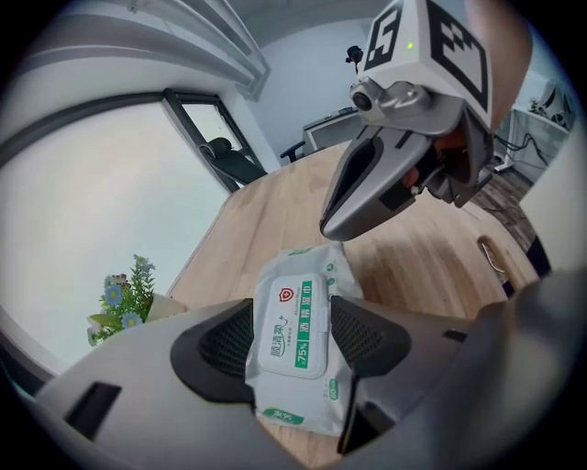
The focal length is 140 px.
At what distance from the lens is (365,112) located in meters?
0.086

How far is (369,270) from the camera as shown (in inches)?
6.08

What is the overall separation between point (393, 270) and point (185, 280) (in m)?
0.486

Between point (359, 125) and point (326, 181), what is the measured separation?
275.5 cm

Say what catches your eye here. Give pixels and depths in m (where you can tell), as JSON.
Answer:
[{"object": "flat white lid", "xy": [295, 324], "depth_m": 0.111}, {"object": "pack", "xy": [298, 368]}]

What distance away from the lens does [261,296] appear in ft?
0.489

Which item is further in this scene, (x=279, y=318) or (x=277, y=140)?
(x=277, y=140)

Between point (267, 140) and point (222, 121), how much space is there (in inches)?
25.80

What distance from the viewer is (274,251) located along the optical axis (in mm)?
256

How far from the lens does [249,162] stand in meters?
1.017

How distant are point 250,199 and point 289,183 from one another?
17.2cm

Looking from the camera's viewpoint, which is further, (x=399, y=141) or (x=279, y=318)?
(x=279, y=318)

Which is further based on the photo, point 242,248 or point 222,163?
point 222,163

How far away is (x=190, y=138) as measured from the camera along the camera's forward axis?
0.863 metres

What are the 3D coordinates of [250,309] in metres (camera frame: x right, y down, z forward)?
(-0.030, 0.055, 0.090)

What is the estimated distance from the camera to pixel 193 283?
30.7 cm

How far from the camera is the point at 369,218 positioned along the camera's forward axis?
0.091m

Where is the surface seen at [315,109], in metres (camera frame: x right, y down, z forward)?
(0.409, -2.284, 2.049)
